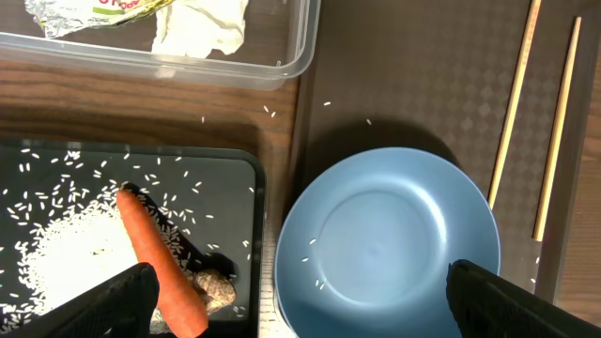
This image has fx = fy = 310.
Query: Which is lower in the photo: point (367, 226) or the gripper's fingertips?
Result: the gripper's fingertips
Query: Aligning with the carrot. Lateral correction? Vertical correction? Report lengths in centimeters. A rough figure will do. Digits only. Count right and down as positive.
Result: [-10, 13]
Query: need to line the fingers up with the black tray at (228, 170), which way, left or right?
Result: left
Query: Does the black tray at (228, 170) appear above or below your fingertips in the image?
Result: above
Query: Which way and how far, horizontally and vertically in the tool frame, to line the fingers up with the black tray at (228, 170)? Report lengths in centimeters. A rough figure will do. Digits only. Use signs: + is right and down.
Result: [-7, 5]
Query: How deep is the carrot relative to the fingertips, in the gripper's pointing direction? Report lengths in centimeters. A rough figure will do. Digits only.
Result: 10
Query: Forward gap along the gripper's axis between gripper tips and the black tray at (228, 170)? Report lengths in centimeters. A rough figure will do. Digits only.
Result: 19
